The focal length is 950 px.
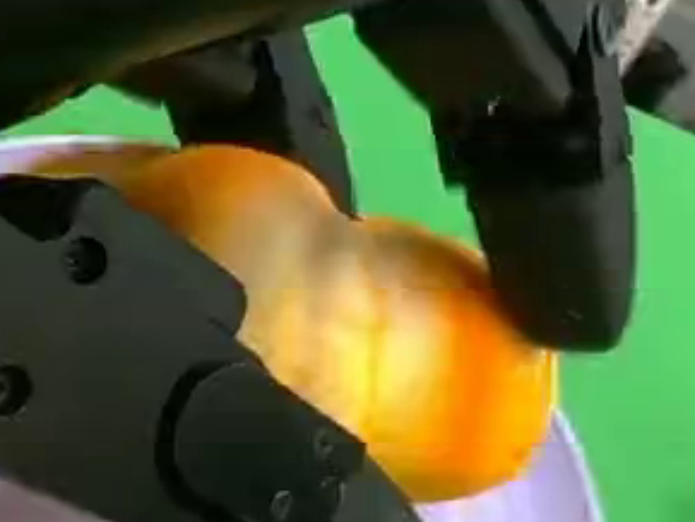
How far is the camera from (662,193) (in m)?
0.48

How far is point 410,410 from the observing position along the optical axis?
13.9cm

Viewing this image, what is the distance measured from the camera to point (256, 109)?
0.530 feet

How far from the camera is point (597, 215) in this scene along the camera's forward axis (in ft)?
0.43

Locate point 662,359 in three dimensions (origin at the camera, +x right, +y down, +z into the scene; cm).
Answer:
(12.3, 3.9, 36.0)

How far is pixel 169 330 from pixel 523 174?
5.8cm

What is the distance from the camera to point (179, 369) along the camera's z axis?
0.331 ft

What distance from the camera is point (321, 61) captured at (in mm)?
431

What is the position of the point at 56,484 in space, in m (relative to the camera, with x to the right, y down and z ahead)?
(-0.026, 0.020, 0.091)

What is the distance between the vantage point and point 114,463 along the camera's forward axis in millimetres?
96

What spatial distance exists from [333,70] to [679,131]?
0.25m

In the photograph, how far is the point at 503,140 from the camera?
0.441 ft

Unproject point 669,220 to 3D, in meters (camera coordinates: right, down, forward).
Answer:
(0.163, -0.021, 0.463)

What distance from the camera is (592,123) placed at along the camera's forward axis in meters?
0.13
